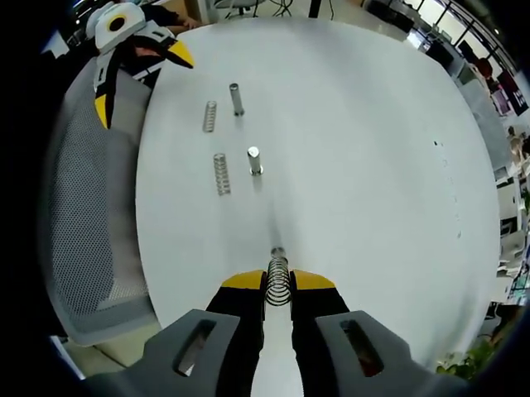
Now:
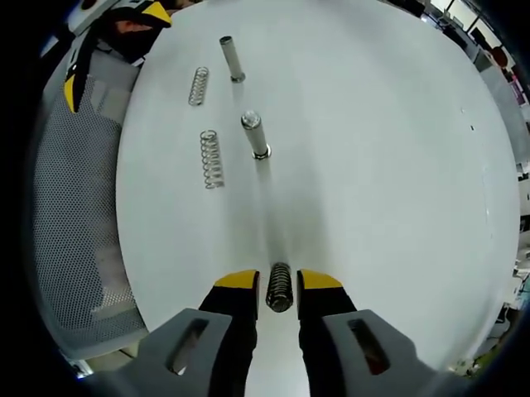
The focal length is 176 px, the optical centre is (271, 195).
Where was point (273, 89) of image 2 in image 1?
[266, 123]
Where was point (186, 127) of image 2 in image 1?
[200, 149]
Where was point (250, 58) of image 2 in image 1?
[248, 94]
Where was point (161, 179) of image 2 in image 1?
[180, 188]
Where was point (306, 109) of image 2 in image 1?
[289, 140]
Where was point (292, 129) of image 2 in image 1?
[278, 155]
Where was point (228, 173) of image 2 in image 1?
[233, 185]
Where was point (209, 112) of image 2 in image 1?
[218, 138]
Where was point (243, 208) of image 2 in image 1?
[244, 209]
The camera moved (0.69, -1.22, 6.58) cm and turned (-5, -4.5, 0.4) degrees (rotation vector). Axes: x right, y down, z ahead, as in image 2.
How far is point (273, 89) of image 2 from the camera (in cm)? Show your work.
In image 1: (266, 123)
Lens distortion: too large to triangulate
Depth ~ 15.7 cm
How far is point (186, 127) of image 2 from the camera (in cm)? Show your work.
In image 1: (200, 149)
Lens distortion: too large to triangulate
Depth ~ 15.8 cm
